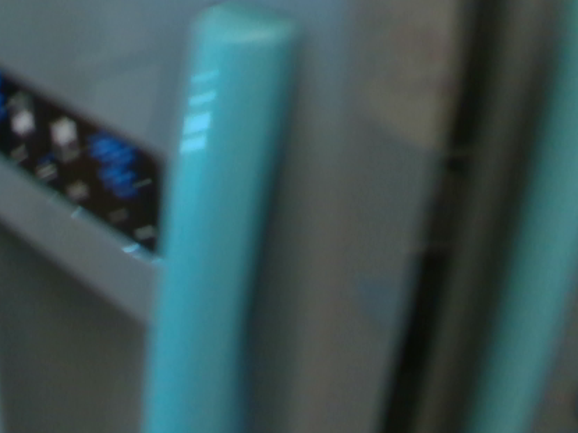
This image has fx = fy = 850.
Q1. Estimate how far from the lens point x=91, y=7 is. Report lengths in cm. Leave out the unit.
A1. 20.3

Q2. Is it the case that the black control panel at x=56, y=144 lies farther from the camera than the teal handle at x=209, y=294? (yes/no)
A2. Yes

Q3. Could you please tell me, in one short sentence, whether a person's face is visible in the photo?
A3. No, there is no person's face visible in the photo.

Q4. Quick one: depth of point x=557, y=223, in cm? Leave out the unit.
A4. 24.5

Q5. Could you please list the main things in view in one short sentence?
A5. Two teal handles and a dark panel with blue and white markings are in view against grey surfaces.

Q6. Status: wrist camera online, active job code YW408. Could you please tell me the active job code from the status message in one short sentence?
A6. The active job code is YW408.

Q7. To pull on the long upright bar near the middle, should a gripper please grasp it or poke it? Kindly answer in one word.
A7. Grasp

